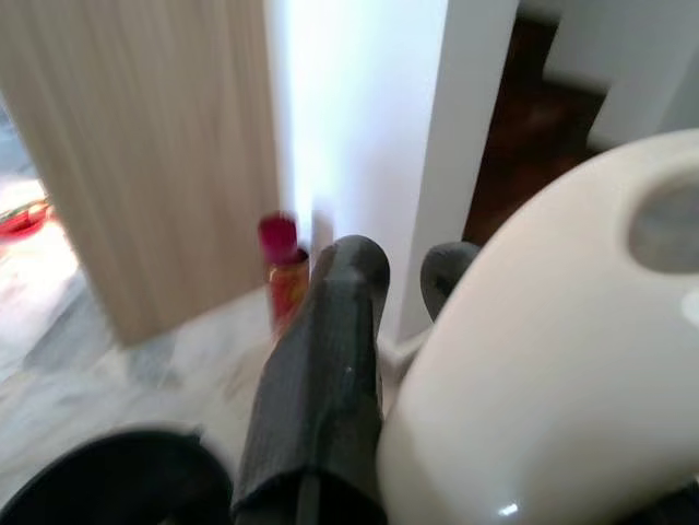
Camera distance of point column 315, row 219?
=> 100.4 cm or so.
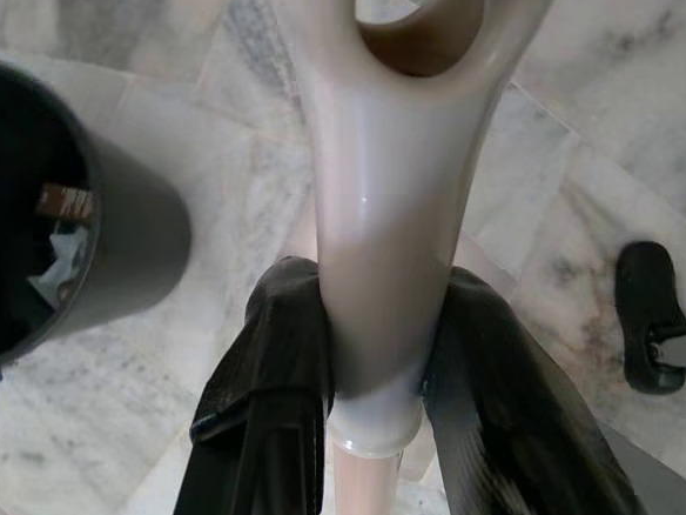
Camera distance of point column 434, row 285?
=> 7.5 cm or so.
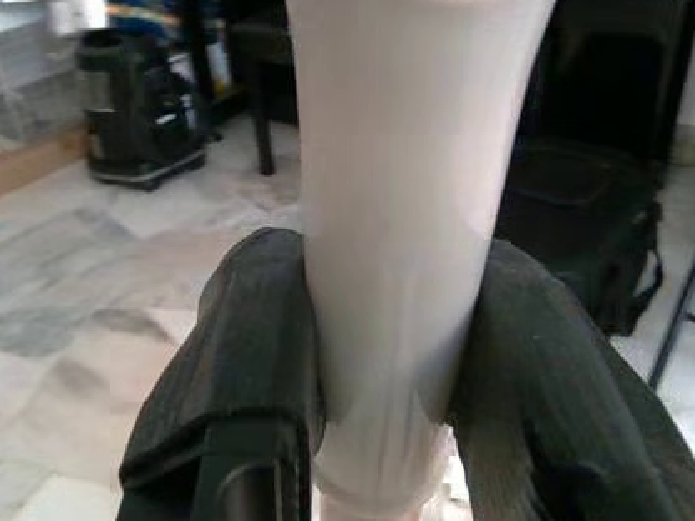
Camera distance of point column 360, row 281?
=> 7.4 cm or so.
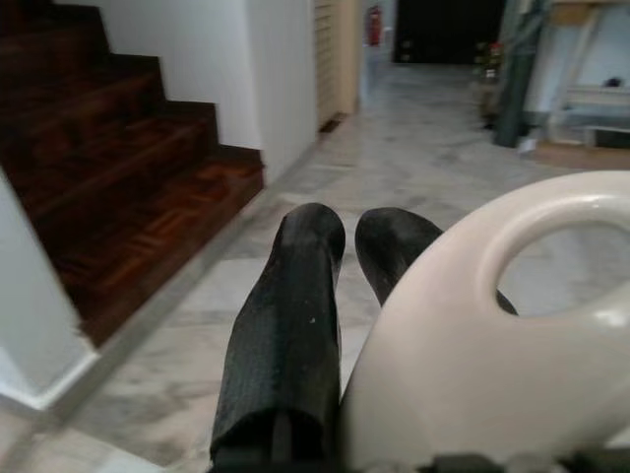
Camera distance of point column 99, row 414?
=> 94.0 cm or so.
